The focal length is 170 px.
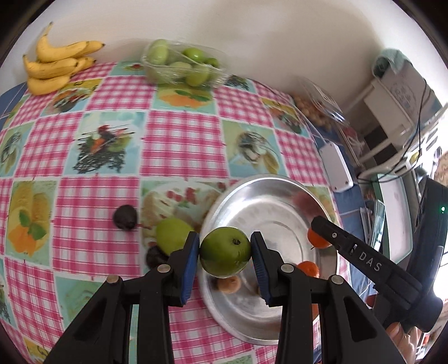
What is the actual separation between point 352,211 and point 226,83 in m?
0.453

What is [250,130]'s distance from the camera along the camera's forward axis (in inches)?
12.20

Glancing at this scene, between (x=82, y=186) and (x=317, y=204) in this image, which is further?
(x=317, y=204)

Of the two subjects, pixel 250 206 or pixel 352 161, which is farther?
pixel 352 161

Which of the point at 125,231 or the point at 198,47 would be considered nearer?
the point at 125,231

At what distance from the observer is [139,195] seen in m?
0.195

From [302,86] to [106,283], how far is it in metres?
0.566

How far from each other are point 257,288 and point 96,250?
0.207 m

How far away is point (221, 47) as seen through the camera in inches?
12.45

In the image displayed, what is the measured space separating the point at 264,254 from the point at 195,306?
13.7cm

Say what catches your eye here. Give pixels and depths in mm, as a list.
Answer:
- steel bowl (268, 189): 247 mm
- dark fruit (125, 216): 160 mm
- green apple (224, 252): 98 mm

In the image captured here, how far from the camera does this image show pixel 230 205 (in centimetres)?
21.3

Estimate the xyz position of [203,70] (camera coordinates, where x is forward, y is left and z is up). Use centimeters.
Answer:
(26.9, 3.9, 23.5)

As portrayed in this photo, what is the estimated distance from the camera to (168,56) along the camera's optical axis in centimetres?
24.6

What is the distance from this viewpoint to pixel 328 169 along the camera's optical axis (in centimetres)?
35.5

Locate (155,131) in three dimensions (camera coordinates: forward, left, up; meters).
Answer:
(0.236, 0.104, 0.093)

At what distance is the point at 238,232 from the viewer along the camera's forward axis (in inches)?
4.28

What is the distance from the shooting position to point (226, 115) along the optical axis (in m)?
0.301
